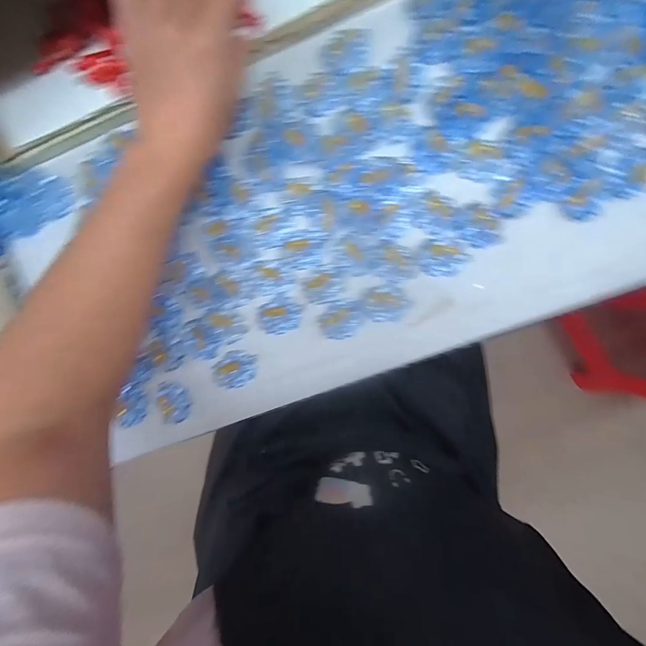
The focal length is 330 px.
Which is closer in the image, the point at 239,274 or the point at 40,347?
the point at 40,347

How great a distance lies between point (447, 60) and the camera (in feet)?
0.832

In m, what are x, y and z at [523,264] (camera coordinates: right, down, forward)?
(0.160, -0.047, 0.266)

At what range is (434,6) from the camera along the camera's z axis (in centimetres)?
25.0

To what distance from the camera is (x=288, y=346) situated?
0.294m

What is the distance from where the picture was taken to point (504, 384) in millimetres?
1031

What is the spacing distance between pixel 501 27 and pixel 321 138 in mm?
149

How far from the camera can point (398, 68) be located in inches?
10.26

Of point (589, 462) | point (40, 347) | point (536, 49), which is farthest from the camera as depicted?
point (589, 462)

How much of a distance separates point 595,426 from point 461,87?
0.996 metres

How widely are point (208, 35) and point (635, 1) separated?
0.970ft

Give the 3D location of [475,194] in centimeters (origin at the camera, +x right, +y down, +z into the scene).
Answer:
(12.1, -10.2, 26.5)

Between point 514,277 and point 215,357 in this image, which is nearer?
point 514,277

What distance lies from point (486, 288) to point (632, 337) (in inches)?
31.67

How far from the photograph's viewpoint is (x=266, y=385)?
297mm

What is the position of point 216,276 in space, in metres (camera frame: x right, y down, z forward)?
(-0.091, -0.040, 0.284)

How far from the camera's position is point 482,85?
25.0 cm

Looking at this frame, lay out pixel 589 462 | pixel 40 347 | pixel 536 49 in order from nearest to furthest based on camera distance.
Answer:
pixel 40 347, pixel 536 49, pixel 589 462

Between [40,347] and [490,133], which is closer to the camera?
[40,347]

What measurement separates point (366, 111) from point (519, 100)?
0.366ft

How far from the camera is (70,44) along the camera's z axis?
26.1 cm

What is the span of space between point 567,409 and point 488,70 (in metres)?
0.988

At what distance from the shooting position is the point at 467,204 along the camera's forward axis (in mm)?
266
